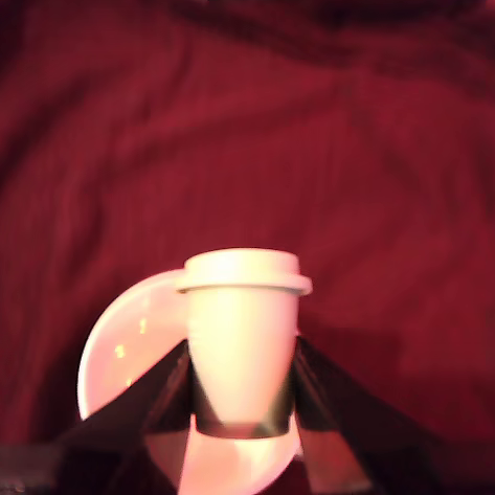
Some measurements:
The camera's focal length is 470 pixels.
Question: Looking at the white coffee cup at pixel column 244, row 291, how wide is it in mm?
Answer: approximately 26mm

Question: Please estimate the real-world length of the white coffee cup at pixel column 244, row 291, taking its longest visible dimension. [mm]
Answer: approximately 37mm

Question: Q: distance between the red cloth at pixel column 84, row 141 and the white coffee cup at pixel column 244, row 291 in mm?
Answer: approximately 232mm

Question: Give me the depth of the white coffee cup at pixel column 244, row 291. [mm]
Answer: approximately 105mm

